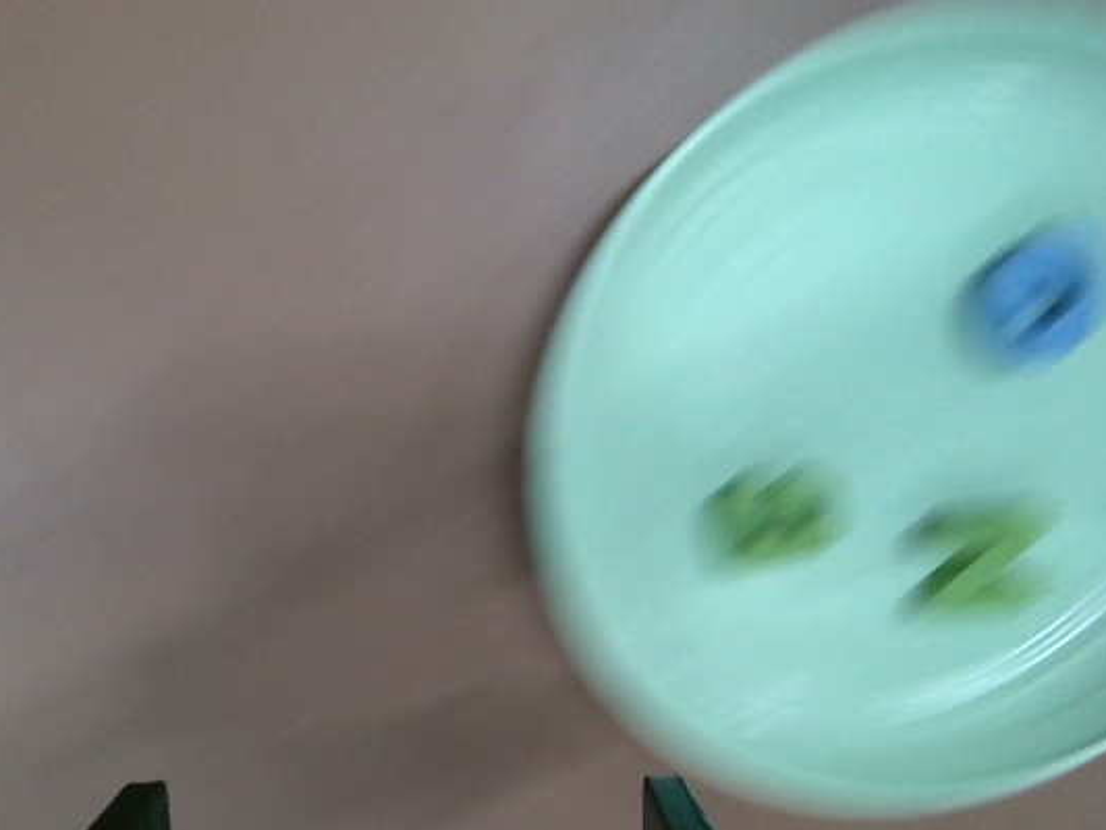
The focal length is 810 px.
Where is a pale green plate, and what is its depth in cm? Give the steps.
Pixel: (725, 270)
Edges: (822, 42), (822, 810)
Span in pixels = 810 - 42 = 768 px
Physical span ≈ 19.6 cm
Distance from the camera = focal length * physical span / span in pixels = 810 * 19.6 / 768 = 20.7 cm
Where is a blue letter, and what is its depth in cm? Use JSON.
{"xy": [1040, 297], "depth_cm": 20.5}
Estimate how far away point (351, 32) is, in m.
0.195
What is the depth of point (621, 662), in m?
0.212
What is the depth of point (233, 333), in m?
0.214
